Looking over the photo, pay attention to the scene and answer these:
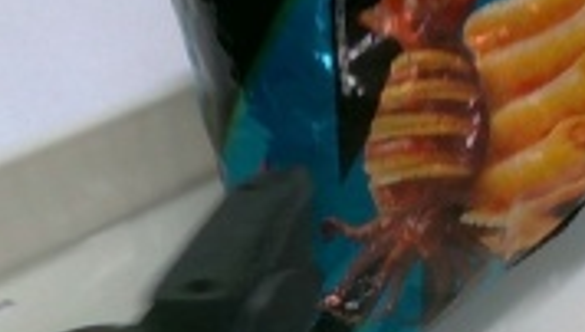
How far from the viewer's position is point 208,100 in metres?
0.165

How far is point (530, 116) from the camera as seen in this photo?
15.8 centimetres

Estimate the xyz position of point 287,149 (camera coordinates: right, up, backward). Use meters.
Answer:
(0.000, 0.003, -0.150)

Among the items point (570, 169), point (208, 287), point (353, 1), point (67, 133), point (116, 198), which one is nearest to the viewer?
point (208, 287)

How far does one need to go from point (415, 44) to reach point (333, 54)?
0.058ft

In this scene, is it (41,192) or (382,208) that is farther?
(41,192)

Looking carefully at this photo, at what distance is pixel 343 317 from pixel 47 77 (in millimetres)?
146

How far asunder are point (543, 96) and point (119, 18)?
6.70 inches

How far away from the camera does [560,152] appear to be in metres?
0.163

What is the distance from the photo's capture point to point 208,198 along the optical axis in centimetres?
22.1

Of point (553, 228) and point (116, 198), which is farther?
point (116, 198)

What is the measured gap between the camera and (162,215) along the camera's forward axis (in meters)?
0.217

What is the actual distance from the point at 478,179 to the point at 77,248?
114mm

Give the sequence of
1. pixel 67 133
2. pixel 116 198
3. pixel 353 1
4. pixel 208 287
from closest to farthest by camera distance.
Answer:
pixel 208 287, pixel 353 1, pixel 67 133, pixel 116 198

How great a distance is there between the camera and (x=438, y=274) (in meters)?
0.164

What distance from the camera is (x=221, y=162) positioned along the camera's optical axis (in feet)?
0.543

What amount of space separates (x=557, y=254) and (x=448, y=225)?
6.8 centimetres

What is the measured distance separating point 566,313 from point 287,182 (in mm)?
131

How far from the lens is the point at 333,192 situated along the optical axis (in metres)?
0.150

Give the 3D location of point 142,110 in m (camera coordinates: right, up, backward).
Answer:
(-0.038, 0.015, -0.197)

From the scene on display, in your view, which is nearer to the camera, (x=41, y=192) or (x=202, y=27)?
(x=202, y=27)

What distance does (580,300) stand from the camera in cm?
19.8

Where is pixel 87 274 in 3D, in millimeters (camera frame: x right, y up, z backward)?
(-54, -29, -205)
